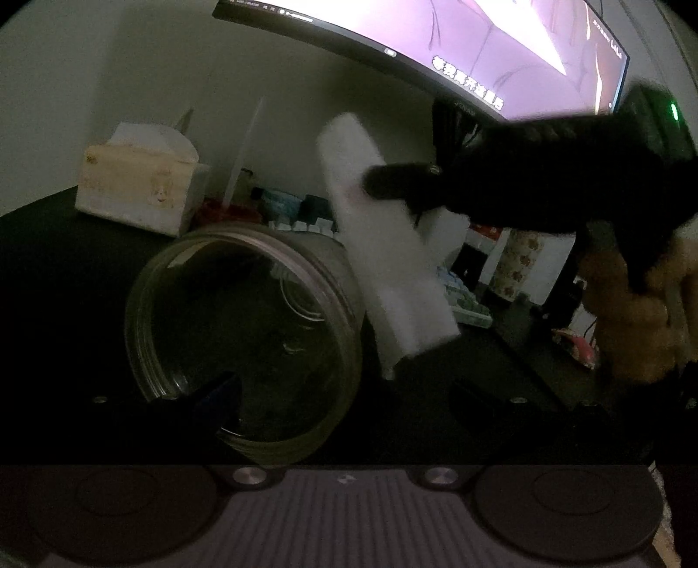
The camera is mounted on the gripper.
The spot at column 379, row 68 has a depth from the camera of 0.292 m.
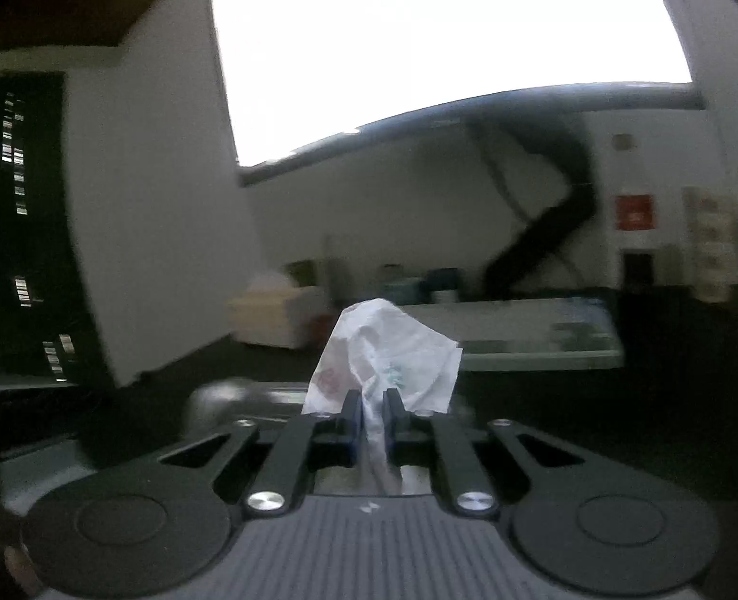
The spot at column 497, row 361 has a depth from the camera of 0.335 m.
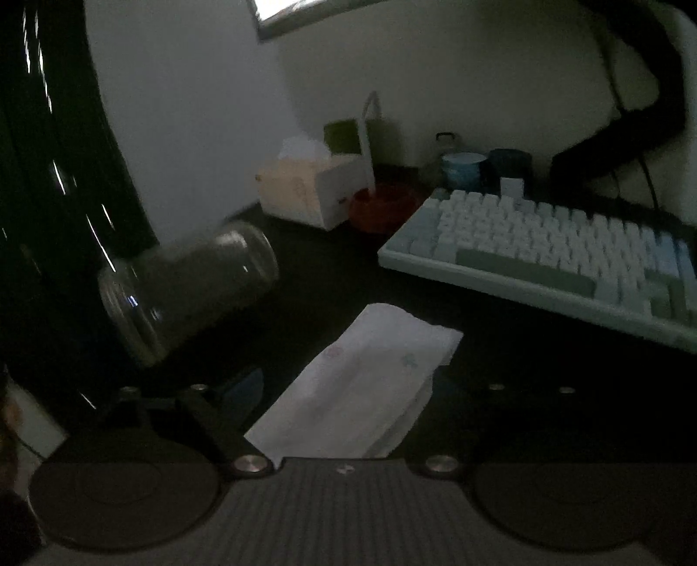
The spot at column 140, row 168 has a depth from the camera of 0.894 m.
